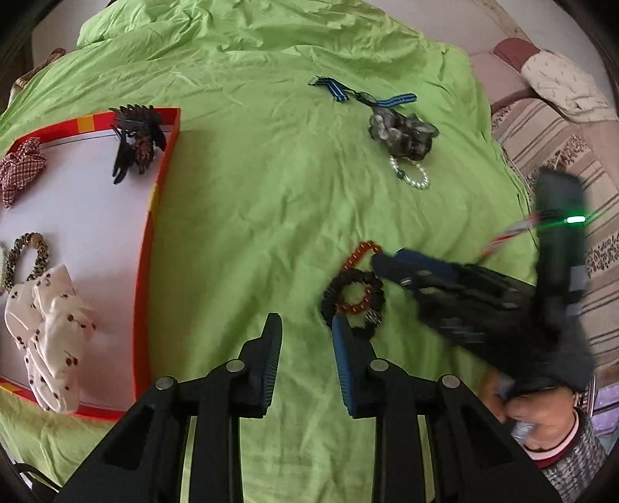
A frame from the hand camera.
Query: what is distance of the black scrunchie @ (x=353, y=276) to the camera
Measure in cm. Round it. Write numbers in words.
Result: eighteen centimetres
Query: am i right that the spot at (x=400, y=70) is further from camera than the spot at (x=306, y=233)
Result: yes
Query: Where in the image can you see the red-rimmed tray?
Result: (x=116, y=226)
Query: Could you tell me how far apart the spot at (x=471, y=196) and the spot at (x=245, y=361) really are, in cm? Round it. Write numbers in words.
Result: forty-one centimetres
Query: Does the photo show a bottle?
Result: no
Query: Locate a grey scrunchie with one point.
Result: (x=402, y=131)
